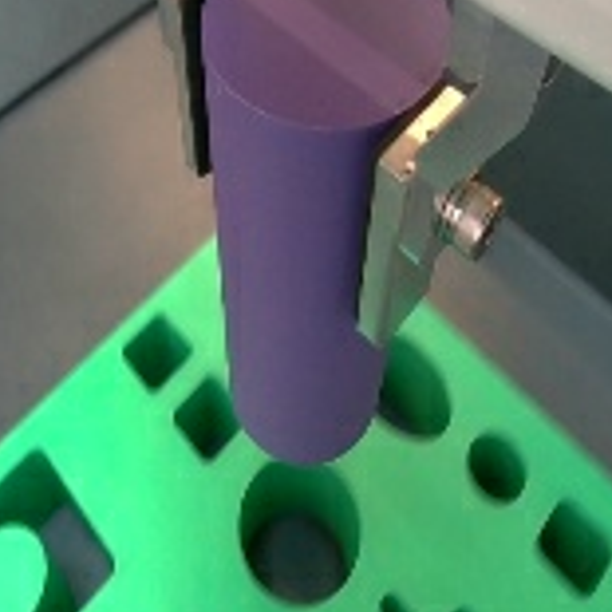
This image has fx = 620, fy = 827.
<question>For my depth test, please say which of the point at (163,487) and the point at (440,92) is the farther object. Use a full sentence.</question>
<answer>Comparing the point at (440,92) and the point at (163,487), the more distant object is the point at (163,487).</answer>
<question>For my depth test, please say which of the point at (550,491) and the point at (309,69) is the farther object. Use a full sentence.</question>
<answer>Comparing the point at (309,69) and the point at (550,491), the more distant object is the point at (550,491).</answer>
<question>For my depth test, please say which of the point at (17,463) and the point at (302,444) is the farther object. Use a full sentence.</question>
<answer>Comparing the point at (302,444) and the point at (17,463), the more distant object is the point at (17,463).</answer>
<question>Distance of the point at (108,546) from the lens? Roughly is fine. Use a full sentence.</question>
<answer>The distance from the camera to the point at (108,546) is 25 centimetres.</answer>
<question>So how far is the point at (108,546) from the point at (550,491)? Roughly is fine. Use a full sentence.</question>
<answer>Measured in 3D, the distance from the point at (108,546) to the point at (550,491) is 19 centimetres.</answer>
